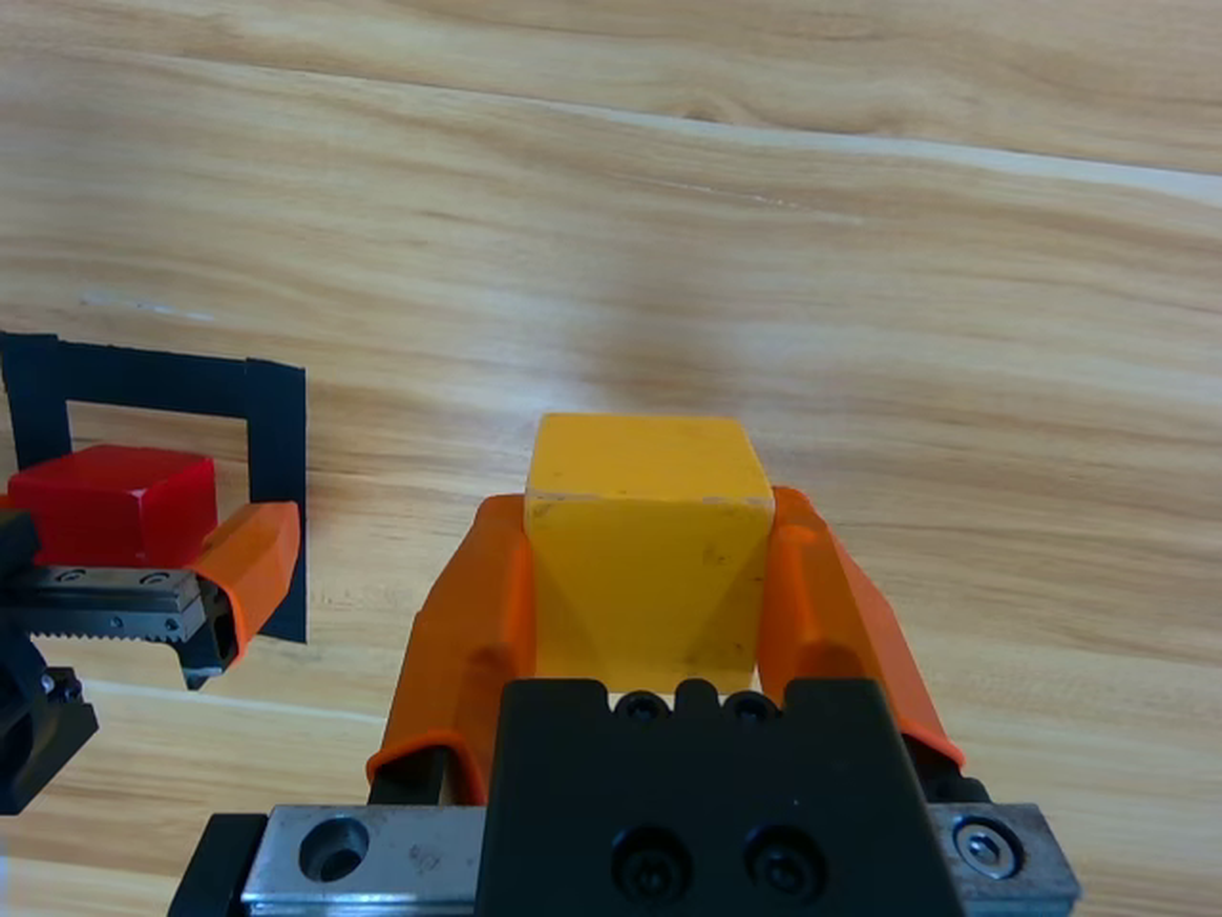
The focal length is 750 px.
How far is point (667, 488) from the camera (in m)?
0.126
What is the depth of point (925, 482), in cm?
24.7
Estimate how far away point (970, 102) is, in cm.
21.2
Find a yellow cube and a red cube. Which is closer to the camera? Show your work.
Yellow cube: at (646, 507), depth ≈ 12.4 cm
Red cube: at (107, 505), depth ≈ 21.6 cm
Compare the depths: 12.4 < 21.6
Answer: yellow cube
